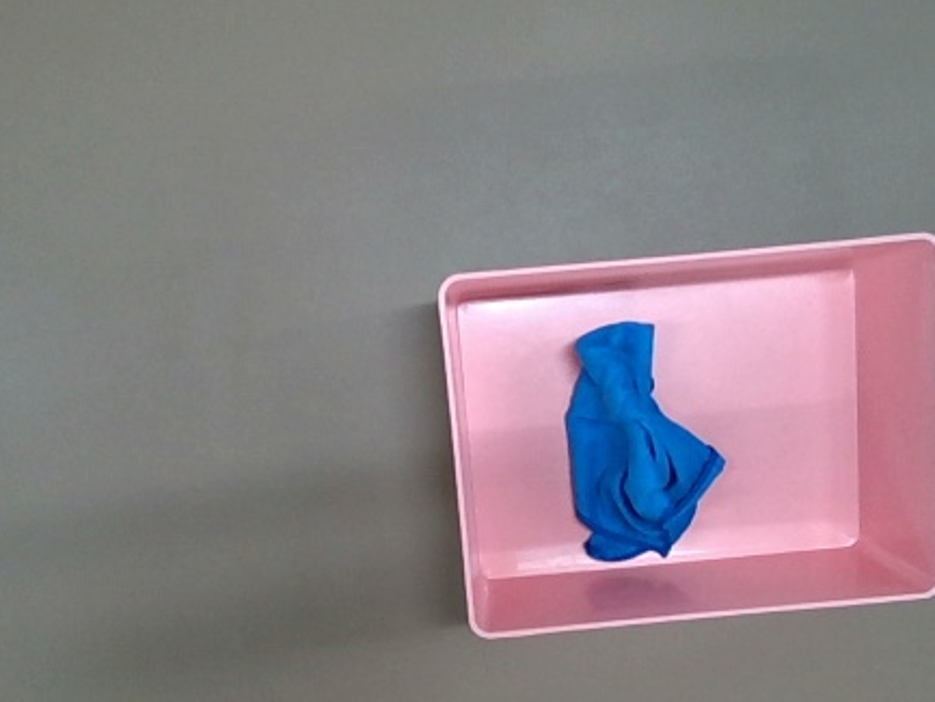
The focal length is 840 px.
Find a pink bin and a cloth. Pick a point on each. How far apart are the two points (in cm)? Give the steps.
Pink bin: pixel (797, 355), depth ≈ 61.9 cm
Cloth: pixel (640, 469), depth ≈ 57.8 cm
Offset in the image plane ≈ 15.2 cm
Depth offset = 61.9 − 57.8 = 4.1 cm
Distance = √(offset in the image plane² + depth offset²) = √(15.2² + 4.1²) = 15.7 cm
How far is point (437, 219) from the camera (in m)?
0.60
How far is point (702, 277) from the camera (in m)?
0.60
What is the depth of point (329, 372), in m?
0.62
